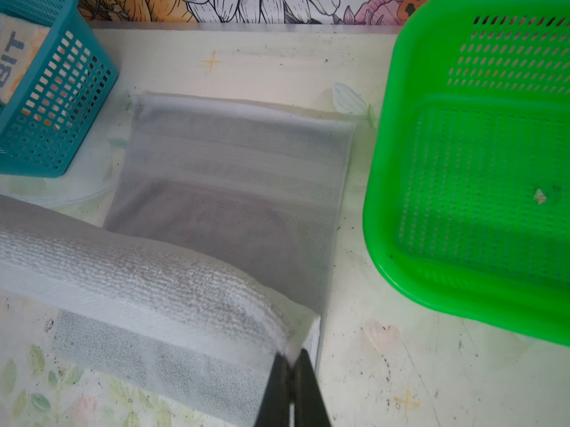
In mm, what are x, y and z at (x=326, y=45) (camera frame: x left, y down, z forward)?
(-59, -218, 344)

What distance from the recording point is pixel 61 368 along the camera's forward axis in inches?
13.05

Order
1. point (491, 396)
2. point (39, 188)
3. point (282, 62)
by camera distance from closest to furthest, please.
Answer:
point (491, 396)
point (282, 62)
point (39, 188)

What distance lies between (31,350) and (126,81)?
404 mm

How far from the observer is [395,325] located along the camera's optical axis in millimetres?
258

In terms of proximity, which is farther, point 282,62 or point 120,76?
point 120,76

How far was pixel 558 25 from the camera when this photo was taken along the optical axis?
0.695ft

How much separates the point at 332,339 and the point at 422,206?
0.18 m

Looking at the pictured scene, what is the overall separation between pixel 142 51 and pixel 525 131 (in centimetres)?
54.7

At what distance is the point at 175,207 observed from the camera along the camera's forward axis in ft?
1.13

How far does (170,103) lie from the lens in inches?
14.98

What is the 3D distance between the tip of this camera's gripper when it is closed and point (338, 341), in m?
0.20

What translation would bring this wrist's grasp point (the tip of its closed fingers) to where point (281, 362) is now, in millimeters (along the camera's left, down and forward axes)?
(3, -8, -13)

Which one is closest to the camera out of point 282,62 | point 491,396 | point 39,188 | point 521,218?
point 491,396

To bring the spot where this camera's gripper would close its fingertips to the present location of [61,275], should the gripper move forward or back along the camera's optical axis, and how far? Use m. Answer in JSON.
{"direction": "forward", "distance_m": 0.031}

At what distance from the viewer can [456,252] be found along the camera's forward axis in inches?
10.11

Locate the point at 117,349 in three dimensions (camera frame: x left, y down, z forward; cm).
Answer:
(22.4, 17.2, 32.0)

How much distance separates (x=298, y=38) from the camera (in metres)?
0.36

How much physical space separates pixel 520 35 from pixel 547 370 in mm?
304

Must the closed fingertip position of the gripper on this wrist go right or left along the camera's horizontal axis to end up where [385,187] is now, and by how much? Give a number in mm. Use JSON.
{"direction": "right", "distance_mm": 83}

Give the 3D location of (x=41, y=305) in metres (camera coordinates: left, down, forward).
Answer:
(0.358, 0.127, 0.357)

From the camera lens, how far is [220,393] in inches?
11.09

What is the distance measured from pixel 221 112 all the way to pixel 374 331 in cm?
34.0

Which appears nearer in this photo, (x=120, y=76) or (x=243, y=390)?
(x=243, y=390)

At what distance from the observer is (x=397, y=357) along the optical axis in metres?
0.25

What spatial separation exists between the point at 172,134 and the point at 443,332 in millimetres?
427

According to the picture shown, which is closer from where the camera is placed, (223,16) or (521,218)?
(521,218)
